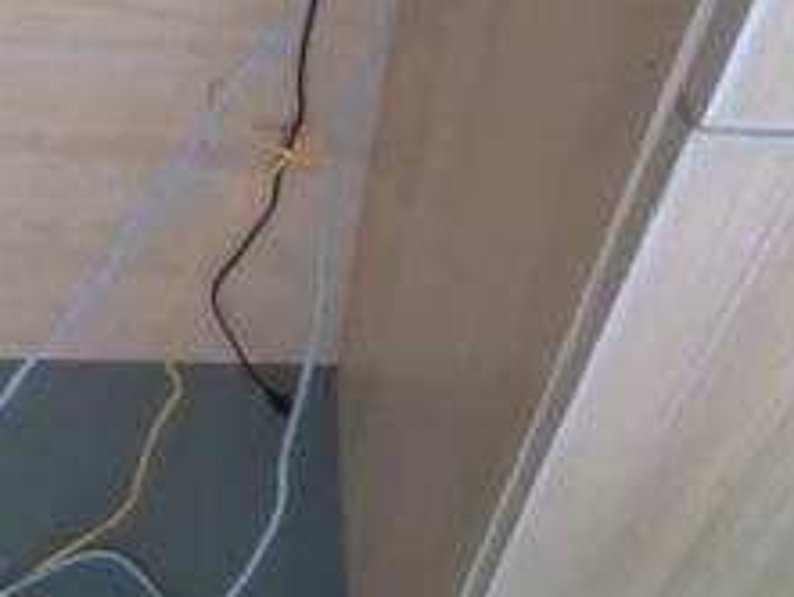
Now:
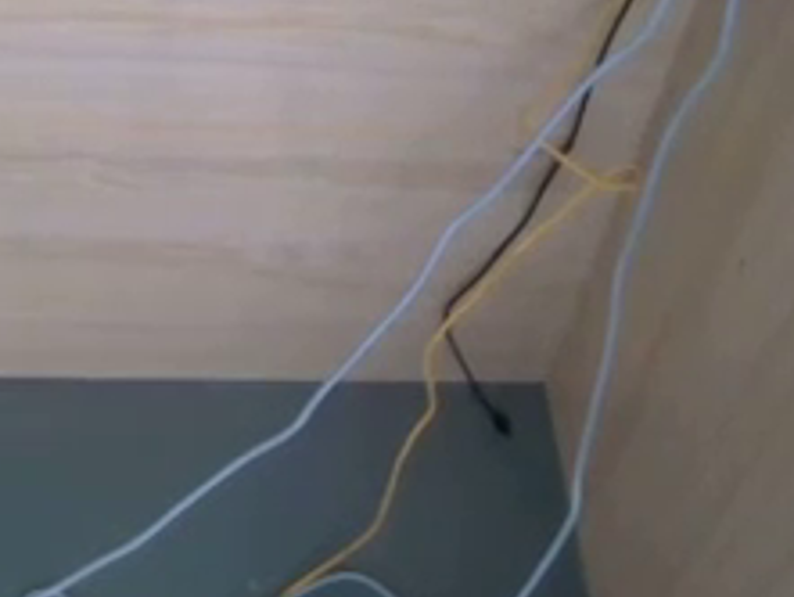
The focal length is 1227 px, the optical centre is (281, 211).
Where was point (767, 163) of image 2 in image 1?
[430, 134]
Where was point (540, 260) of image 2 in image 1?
[296, 239]
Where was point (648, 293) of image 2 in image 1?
[370, 270]
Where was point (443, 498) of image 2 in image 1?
[208, 478]
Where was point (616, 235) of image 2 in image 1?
[357, 213]
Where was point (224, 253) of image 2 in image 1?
out of view
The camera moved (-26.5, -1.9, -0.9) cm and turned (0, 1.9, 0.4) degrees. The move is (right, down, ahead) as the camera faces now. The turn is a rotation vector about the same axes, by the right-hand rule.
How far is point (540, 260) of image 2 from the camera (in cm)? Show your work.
Same point in image 1: (296, 239)
Lens distortion: small
Without the rotation = (296, 239) rotated by (0, -1.9, -0.4) degrees = (256, 239)
Disparity in x = 256 - 540 = -284 px
Pixels from centre = 256 - 281 = -25 px
Depth = (focal length · move right - pixels from centre · move ahead) / disparity = (1227 · (-26.5) - (-25) · (-0.9)) / (-284) = (-32515.5 - 22.5) / (-284) = -32538 / (-284) = 114.6 cm
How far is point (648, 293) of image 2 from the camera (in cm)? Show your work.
Same point in image 1: (370, 270)
Lens distortion: small
Without the rotation = (370, 270) rotated by (0, -1.9, -0.4) degrees = (330, 269)
Disparity in x = 330 - 648 = -318 px
Pixels from centre = 330 - 281 = 49 px
Depth = (focal length · move right - pixels from centre · move ahead) / disparity = (1227 · (-26.5) - 49 · (-0.9)) / (-318) = (-32515.5 - (-44.1)) / (-318) = -32471.4 / (-318) = 102.1 cm
